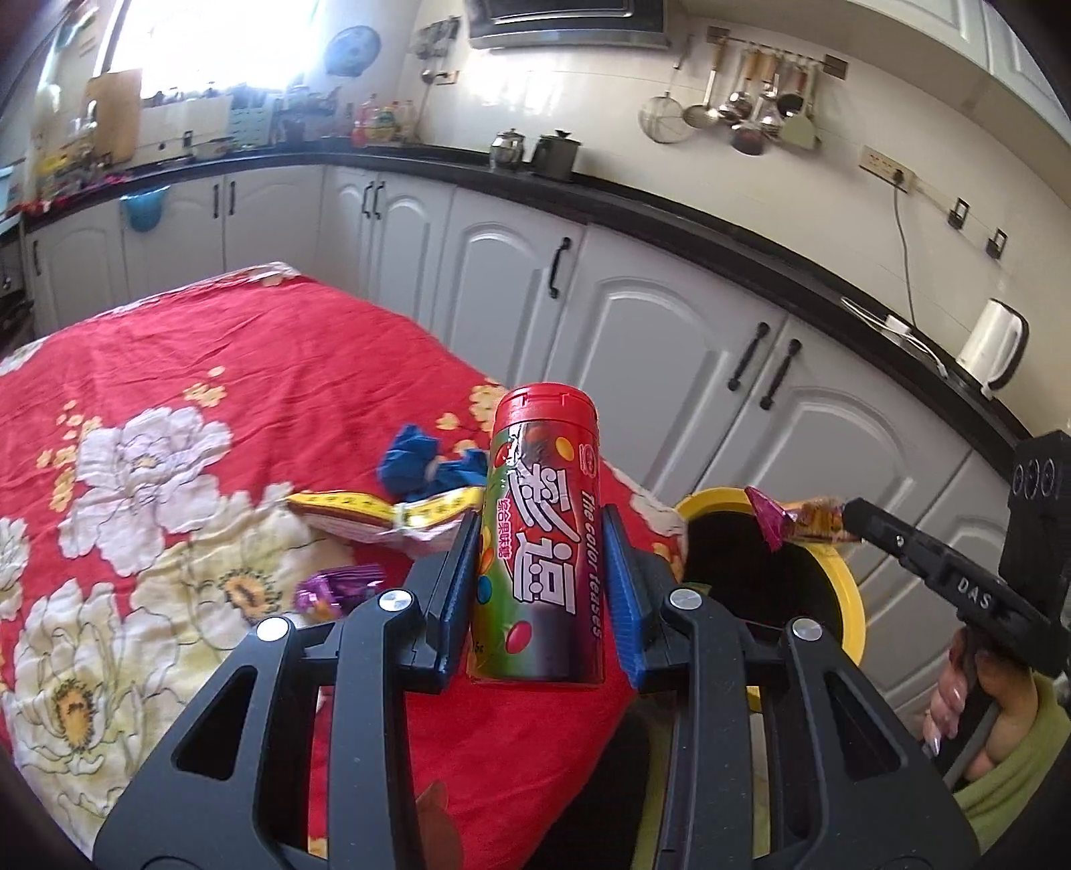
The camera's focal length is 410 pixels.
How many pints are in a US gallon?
There are eight pints in a US gallon.

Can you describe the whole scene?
This is a kitchen with white cabinets, a dark countertop and utensils hanging on a tiled wall. A red cloth with large pale flowers fills the left side, with some wrappers lying on it. A black gripper is in front, and a person's hand holds another gripper on the right near a yellow-rimmed bin.

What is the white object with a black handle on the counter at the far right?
It is an electric kettle.

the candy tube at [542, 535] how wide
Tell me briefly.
Probably around 3.1 centimeters.

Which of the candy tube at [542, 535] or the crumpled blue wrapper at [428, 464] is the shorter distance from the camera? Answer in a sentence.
The candy tube is nearer.

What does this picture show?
A gripper holds a colourful candy tube in a kitchen, beside a surface covered with a floral cloth.

